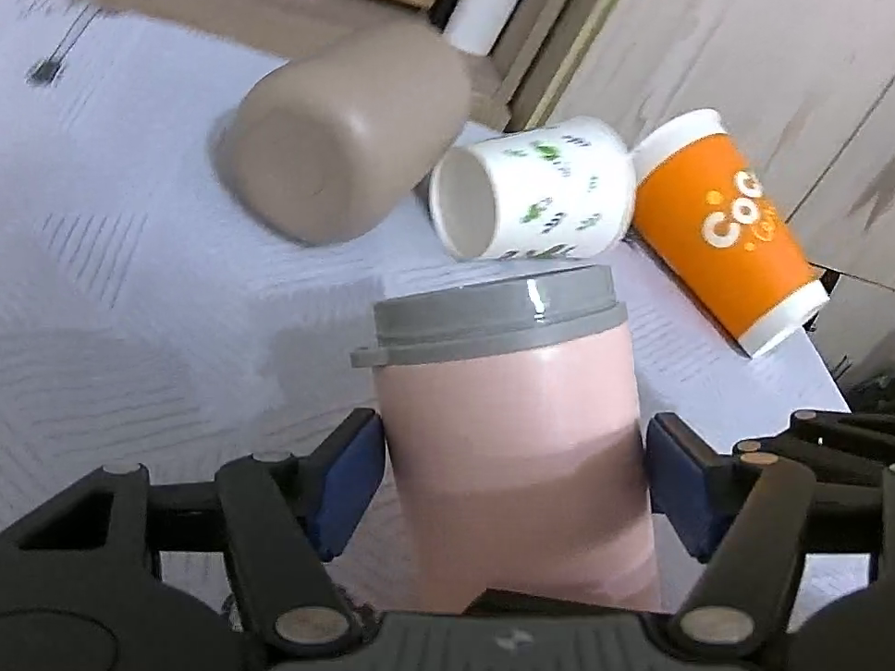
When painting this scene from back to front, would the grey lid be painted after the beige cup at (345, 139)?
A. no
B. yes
B. yes
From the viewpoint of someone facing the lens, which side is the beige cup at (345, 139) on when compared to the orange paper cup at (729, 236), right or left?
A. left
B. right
B. right
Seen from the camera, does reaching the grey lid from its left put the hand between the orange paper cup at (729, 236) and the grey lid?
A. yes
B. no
B. no
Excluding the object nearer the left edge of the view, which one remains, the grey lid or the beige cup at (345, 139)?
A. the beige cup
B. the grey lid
B. the grey lid
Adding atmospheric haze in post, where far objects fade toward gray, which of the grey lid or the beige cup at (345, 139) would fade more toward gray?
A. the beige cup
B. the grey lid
A. the beige cup
